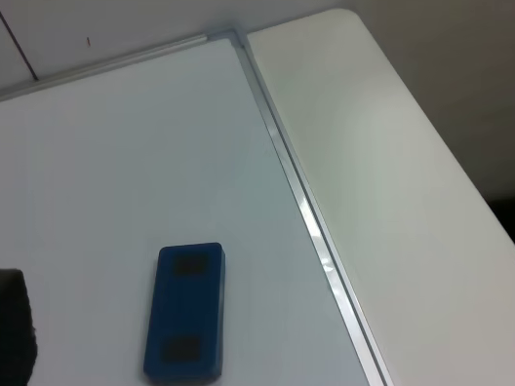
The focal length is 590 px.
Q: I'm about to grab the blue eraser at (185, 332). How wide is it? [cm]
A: Somewhere near 5.8 cm.
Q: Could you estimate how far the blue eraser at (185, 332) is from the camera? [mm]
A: The blue eraser at (185, 332) sits about 466 mm away.
